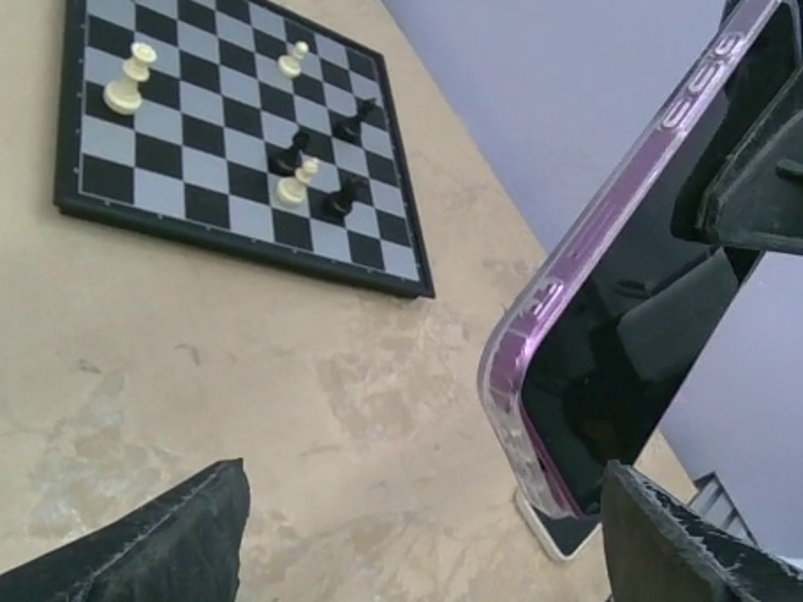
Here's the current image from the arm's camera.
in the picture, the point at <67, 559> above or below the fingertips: below
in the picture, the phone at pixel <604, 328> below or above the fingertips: above
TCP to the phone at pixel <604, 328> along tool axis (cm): 4
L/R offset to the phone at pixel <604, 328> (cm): right: 4
